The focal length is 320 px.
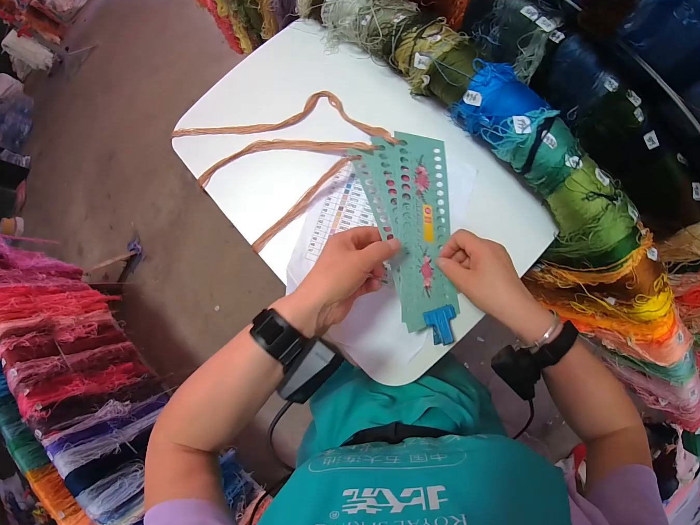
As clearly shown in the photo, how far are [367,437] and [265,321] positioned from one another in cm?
18.0

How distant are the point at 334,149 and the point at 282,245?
0.500 ft

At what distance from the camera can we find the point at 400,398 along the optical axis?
0.398 m

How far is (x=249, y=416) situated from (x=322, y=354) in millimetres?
103

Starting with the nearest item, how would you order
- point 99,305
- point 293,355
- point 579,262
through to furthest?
point 293,355 → point 579,262 → point 99,305

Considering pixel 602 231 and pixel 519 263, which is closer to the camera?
pixel 602 231

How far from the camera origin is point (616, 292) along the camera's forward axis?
13.25 inches

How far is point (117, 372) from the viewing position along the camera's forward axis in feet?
2.686

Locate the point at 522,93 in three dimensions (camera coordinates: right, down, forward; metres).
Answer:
(0.218, -0.220, 0.326)

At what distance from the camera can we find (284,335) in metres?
0.296

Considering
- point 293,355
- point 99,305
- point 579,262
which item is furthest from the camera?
point 99,305

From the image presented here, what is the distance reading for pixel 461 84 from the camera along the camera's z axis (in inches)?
13.78

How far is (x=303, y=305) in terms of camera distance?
0.304 m

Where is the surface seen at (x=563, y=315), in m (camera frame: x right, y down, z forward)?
(0.421, 0.099, 0.526)

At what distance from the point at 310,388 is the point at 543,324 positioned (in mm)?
258

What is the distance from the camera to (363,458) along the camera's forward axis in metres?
0.241

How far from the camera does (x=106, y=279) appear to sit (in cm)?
157.3

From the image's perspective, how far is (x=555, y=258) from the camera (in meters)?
0.425

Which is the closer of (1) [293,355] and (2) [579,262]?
(1) [293,355]

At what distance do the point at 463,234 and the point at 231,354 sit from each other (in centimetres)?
29.5

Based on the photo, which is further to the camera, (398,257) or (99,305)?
(99,305)

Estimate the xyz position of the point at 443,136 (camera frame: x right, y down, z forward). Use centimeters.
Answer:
(13.7, -18.9, 43.7)

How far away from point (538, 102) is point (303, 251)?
382mm
